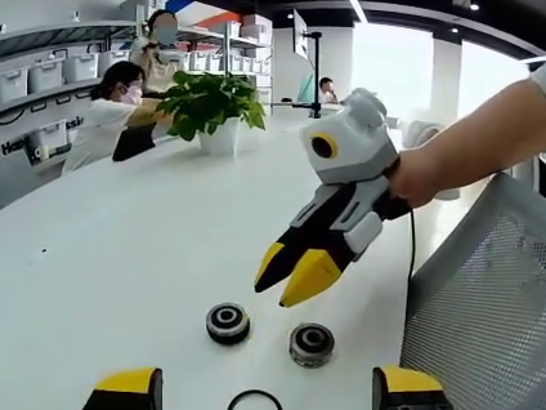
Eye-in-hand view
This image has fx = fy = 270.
In this image, the depth of pixel 247,102 is roughly 0.844 m.
In this image, the depth of pixel 134,170 is roughly 0.807 m.
In this image, the depth of pixel 98,165 is roughly 0.944 m.
In this image, the depth of pixel 447,350 is roughly 0.197 m.
In this image, the depth of pixel 341,258 is roughly 0.196 m.
